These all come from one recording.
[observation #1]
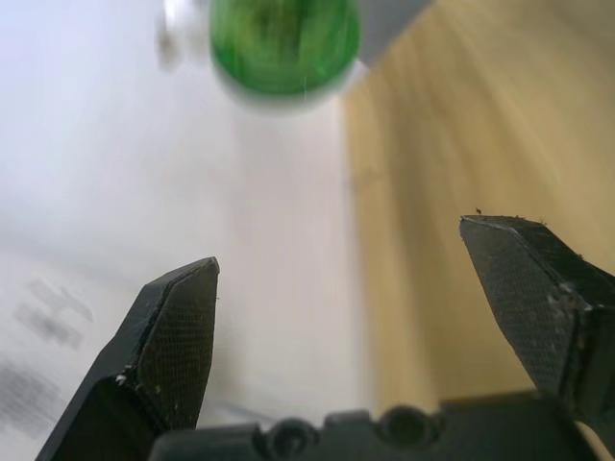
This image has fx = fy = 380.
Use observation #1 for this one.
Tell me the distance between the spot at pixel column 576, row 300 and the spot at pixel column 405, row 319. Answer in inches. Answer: Approx. 10.4 inches
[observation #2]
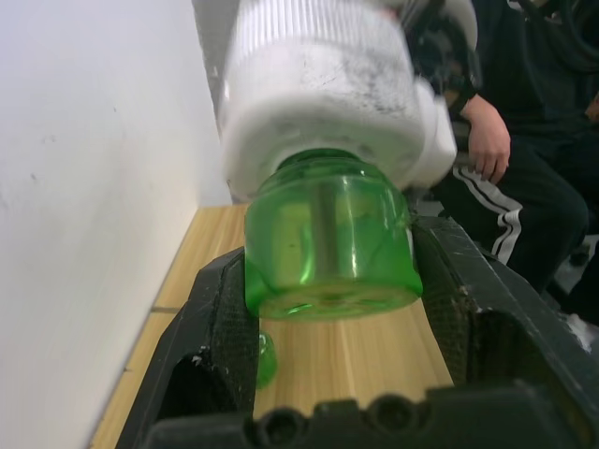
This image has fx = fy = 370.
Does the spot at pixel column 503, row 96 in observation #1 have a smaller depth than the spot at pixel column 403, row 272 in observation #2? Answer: No
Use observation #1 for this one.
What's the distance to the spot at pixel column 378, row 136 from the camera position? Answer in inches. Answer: Approx. 19.0 inches
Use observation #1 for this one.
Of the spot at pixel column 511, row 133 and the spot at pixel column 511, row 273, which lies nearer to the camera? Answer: The spot at pixel column 511, row 273
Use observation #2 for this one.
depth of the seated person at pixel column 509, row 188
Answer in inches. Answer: Approx. 33.8 inches
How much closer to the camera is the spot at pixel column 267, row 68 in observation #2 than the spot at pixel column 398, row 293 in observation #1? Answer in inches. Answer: 9.9 inches
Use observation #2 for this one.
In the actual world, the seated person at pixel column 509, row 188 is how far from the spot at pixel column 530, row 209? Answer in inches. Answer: Approx. 2.6 inches
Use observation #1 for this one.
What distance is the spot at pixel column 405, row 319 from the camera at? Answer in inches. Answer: Approx. 12.3 inches
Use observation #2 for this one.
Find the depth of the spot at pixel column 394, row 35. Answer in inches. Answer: Approx. 3.7 inches
